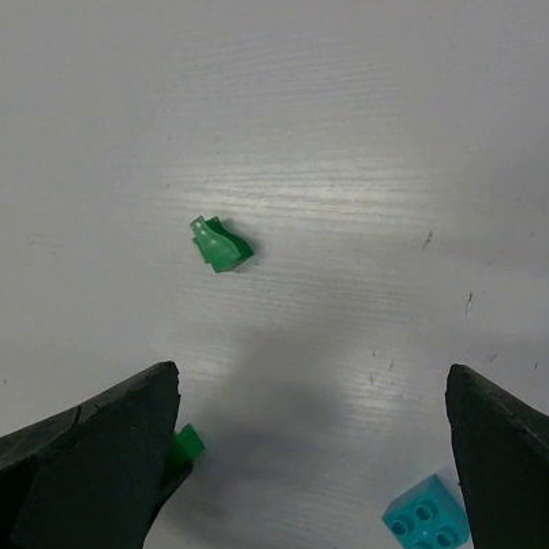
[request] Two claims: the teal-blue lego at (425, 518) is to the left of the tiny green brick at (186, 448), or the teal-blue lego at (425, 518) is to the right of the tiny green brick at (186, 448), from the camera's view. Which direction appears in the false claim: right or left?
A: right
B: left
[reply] B: left
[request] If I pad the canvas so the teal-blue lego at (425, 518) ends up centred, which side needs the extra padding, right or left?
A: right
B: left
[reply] A: right
